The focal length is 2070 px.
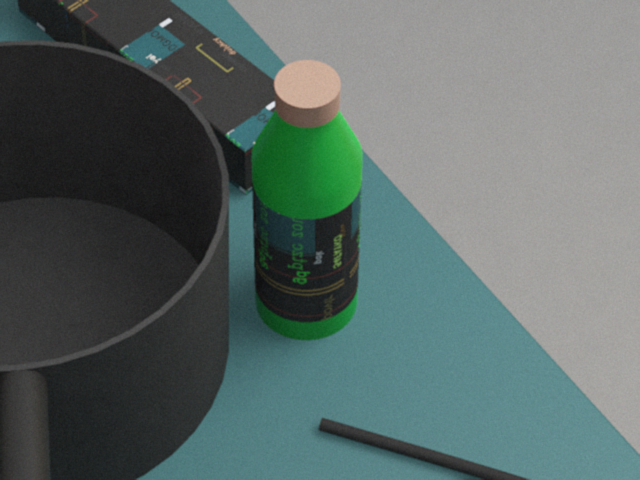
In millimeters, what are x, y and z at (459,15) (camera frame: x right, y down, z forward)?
(168, -270, 2492)

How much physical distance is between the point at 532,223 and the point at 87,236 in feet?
4.130

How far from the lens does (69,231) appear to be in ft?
3.542

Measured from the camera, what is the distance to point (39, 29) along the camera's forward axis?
118.0 centimetres

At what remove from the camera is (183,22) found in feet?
3.716

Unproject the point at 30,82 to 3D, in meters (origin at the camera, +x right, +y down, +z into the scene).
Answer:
(-0.144, -0.078, 1.030)

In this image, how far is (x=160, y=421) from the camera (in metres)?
0.966

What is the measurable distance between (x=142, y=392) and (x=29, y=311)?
0.433 feet

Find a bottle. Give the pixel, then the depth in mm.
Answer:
(306, 207), 961 mm

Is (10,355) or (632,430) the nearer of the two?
(10,355)

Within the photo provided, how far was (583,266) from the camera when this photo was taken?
2247 millimetres

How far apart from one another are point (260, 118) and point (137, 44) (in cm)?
8.7

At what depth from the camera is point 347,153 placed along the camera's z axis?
0.957 m

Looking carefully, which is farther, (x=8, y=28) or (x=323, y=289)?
(x=8, y=28)

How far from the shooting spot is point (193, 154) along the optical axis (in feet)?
3.300

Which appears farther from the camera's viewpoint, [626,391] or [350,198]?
[626,391]

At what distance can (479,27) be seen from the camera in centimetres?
247.9

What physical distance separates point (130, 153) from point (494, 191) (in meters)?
1.296
